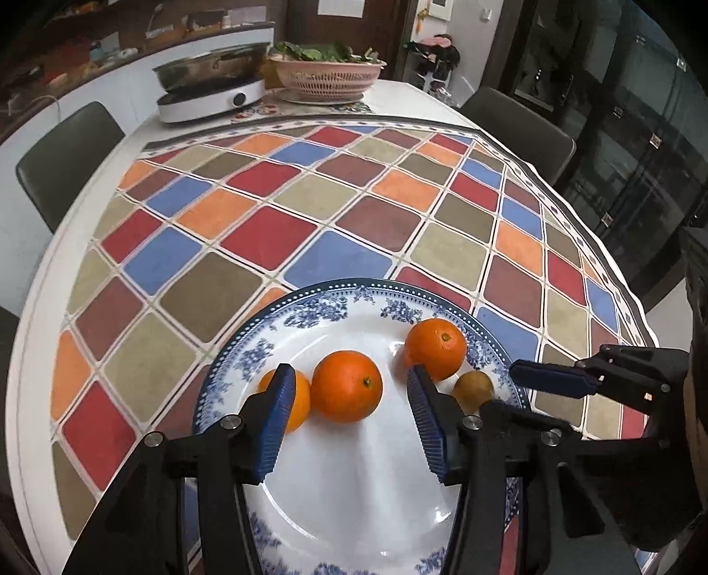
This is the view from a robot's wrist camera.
Q1. Which is nearest the camera out of the blue-and-white plate at (354,489) and the spot at (509,218)?
A1. the blue-and-white plate at (354,489)

Q2. Which is nearest the camera out of the pink basket at (327,73) and the small brown fruit at (474,391)?
A2. the small brown fruit

Q3. Do you think the cooker at (211,87) or the large orange at (347,386) is closer to the camera?
A3. the large orange

